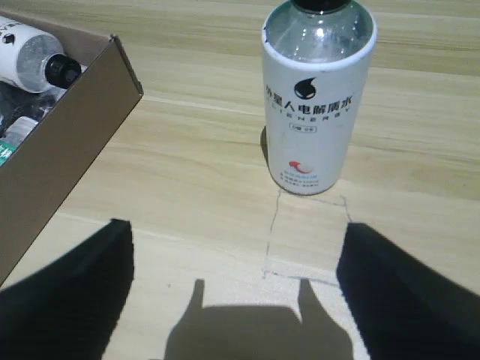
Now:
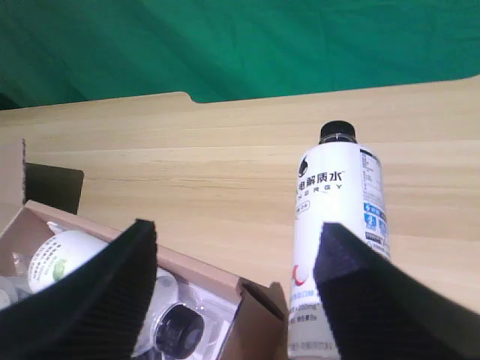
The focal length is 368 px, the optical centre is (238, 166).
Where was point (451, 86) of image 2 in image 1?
out of view
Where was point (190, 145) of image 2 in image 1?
out of view
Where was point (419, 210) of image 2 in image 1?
[240, 44]
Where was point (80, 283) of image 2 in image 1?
on the gripper
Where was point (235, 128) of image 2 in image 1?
out of view
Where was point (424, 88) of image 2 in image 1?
out of view
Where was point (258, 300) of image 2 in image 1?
[119, 57]
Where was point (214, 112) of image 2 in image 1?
out of view
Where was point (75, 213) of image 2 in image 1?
out of view
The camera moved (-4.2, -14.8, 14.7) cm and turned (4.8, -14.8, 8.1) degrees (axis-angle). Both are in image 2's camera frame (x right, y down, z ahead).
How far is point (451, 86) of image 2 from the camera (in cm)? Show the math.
Same point in image 1: out of view, so can't triangulate
Depth by eye ~ 33.9 cm
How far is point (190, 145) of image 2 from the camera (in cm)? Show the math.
Same point in image 1: out of view, so can't triangulate
Depth by eye ~ 43.7 cm
